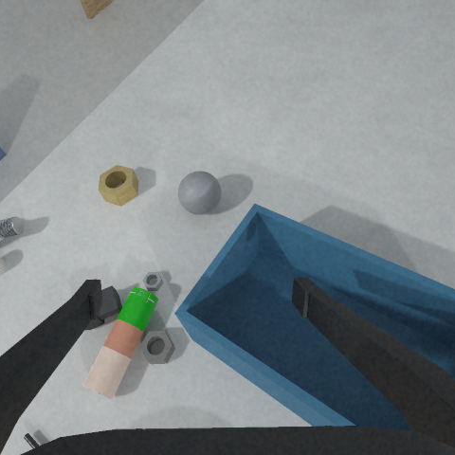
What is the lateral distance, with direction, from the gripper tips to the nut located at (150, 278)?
3.0cm to the left
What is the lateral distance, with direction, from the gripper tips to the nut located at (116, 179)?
6.7cm to the left
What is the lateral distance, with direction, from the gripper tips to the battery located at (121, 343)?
4.6cm to the left
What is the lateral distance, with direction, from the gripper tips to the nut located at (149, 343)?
2.9cm to the left
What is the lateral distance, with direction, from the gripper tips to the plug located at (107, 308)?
5.9cm to the left
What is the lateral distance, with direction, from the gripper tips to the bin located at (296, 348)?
6.5cm to the right
